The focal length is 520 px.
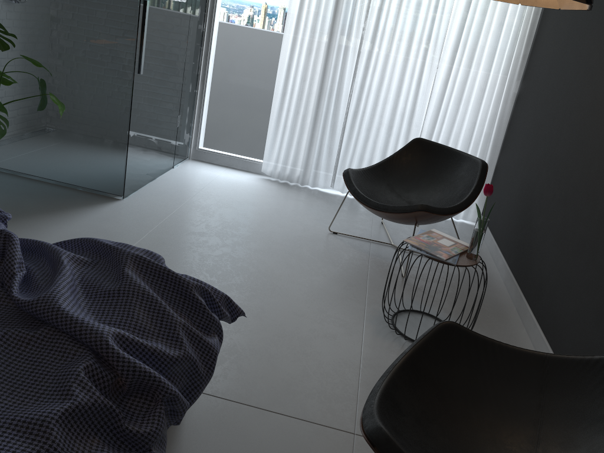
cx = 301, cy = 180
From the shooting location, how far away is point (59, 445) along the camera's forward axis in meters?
0.93

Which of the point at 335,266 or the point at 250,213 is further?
the point at 250,213

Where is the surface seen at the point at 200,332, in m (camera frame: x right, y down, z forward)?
(-0.27, 0.41, 1.41)

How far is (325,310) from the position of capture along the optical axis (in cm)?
257

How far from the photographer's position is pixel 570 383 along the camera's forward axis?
5.17 feet

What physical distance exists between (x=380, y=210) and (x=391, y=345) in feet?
2.99

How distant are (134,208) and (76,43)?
3.53 ft

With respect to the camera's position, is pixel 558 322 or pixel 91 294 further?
pixel 558 322

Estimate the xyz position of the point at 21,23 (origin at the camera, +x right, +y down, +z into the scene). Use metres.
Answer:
(-1.74, -0.97, 3.22)

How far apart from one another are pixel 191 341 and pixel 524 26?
3489 mm

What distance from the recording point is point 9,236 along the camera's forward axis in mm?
1386

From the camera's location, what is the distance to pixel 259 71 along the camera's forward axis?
4334 millimetres

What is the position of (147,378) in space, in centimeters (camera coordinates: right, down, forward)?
(-33, 42, 111)

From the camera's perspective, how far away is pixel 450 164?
3537 millimetres

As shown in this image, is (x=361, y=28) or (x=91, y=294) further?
(x=361, y=28)

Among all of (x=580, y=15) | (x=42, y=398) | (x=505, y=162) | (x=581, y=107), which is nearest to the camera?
(x=42, y=398)

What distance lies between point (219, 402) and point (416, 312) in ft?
4.06

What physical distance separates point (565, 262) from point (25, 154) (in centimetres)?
329

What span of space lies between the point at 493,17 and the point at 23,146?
3.41 metres

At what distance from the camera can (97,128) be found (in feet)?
10.9

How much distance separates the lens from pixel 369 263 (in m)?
3.18

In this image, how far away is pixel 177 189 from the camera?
3.81 metres

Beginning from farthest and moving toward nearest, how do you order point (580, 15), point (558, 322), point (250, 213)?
point (250, 213) → point (580, 15) → point (558, 322)
